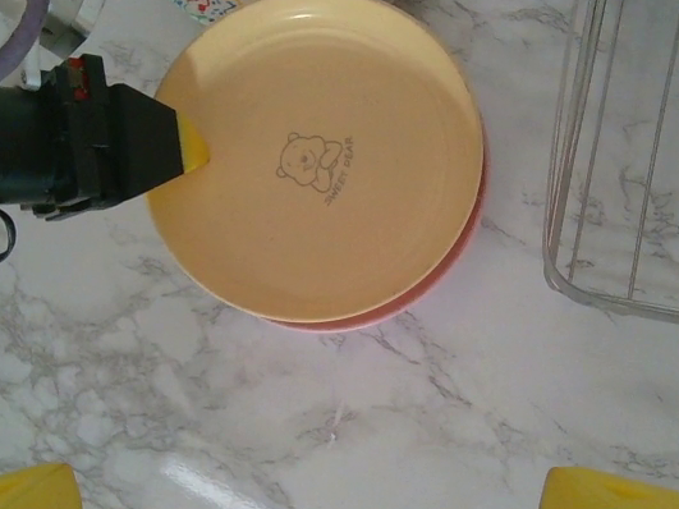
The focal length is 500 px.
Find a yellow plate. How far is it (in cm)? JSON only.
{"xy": [333, 203], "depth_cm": 30.6}
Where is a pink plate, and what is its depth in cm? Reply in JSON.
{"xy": [430, 283], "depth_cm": 28.7}
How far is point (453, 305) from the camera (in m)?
0.314
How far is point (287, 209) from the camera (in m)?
0.309
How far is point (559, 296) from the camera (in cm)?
29.8
